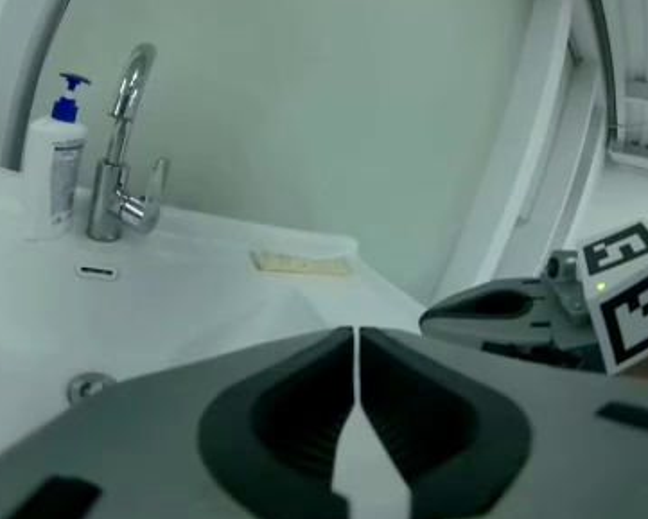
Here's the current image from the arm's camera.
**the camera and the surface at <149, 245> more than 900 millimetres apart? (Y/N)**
N

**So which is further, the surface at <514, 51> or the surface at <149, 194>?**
the surface at <514, 51>

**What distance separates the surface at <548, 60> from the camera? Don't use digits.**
eight hundred six millimetres

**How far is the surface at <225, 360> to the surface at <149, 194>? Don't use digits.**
three hundred ten millimetres

